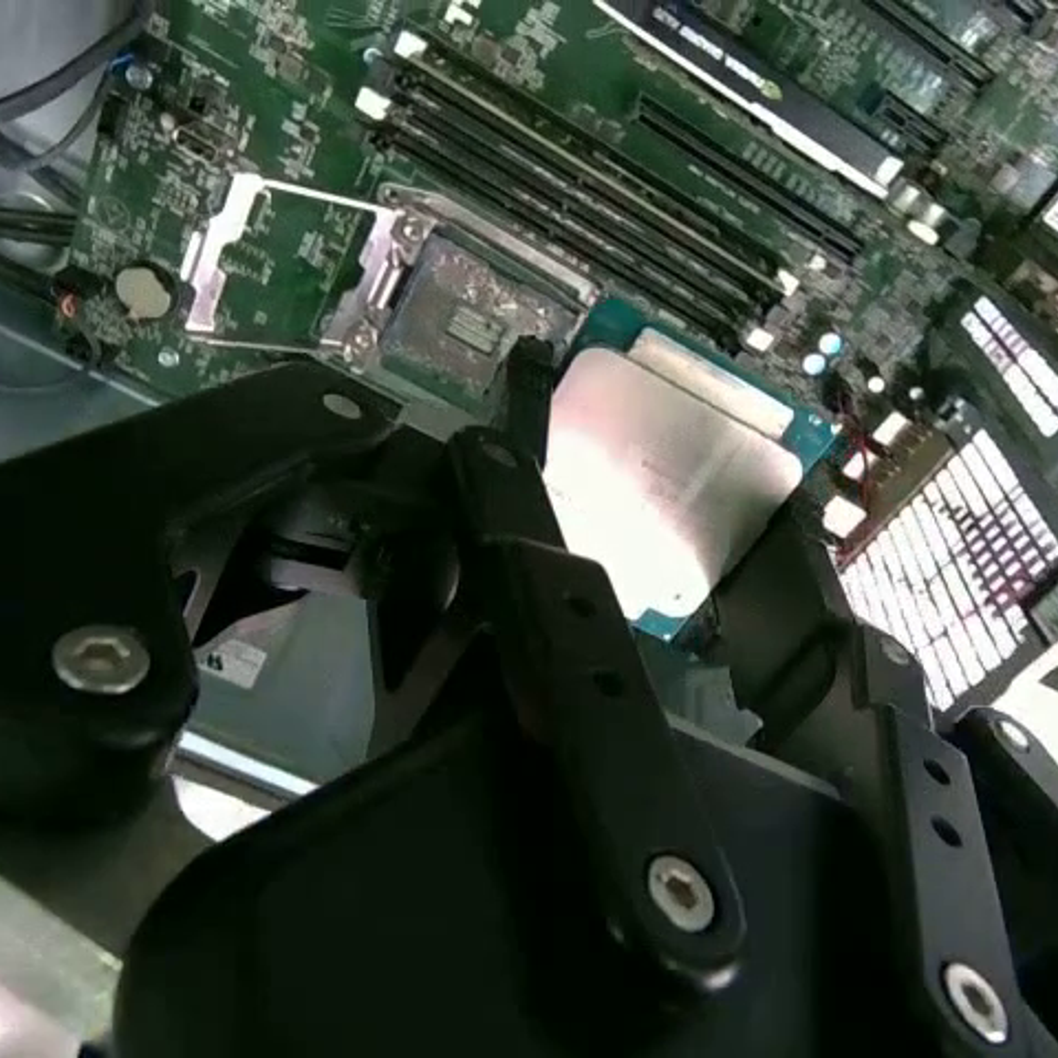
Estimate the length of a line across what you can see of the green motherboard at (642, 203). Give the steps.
Actual size ≈ 33.0 cm
Edge pixels: (87, 203), (1037, 203)
Apparent size = 1037 - 87 = 950 px
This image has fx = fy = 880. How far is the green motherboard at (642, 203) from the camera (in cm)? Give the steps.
Distance = focal length · actual size / apparent size = 880 · 33.0 / 950 = 30.6 cm
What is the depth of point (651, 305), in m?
0.318
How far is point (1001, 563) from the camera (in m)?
0.257
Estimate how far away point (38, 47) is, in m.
0.294
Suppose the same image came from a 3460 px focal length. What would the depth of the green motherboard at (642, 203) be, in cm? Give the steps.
Distance = focal length · actual size / apparent size = 3460 · 33.0 / 950 = 120.2 cm
